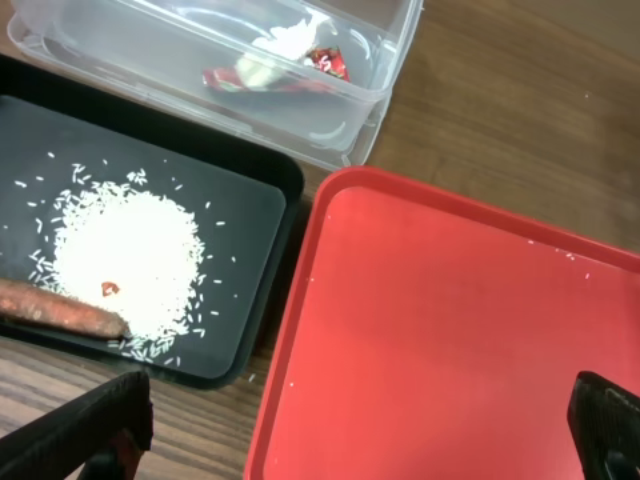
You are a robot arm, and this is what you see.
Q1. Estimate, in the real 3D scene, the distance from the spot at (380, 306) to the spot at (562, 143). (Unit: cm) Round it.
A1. Around 30 centimetres

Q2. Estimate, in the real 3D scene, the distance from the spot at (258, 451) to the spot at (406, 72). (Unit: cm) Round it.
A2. Around 39 centimetres

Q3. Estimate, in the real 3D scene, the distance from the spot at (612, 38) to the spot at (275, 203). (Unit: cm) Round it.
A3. Around 52 centimetres

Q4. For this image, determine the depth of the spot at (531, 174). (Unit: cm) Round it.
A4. Around 45 centimetres

